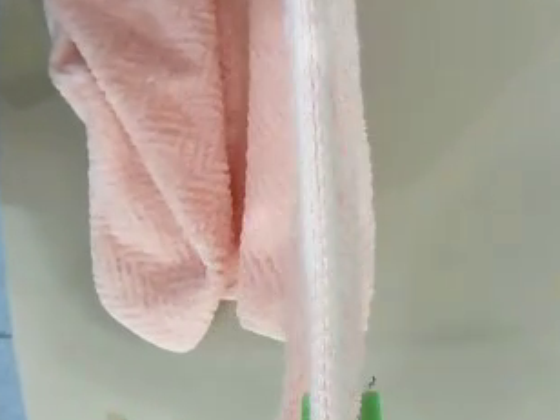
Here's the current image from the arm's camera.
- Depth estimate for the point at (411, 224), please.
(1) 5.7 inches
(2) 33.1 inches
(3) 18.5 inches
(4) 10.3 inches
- (3)
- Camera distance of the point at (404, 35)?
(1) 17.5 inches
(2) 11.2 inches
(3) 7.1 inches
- (1)
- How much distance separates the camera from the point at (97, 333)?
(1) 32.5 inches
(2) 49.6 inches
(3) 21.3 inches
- (3)
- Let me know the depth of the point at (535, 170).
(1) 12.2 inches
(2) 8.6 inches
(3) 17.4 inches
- (3)
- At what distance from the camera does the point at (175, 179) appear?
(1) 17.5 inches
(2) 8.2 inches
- (1)
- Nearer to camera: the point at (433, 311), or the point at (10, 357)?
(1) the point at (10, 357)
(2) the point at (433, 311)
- (2)
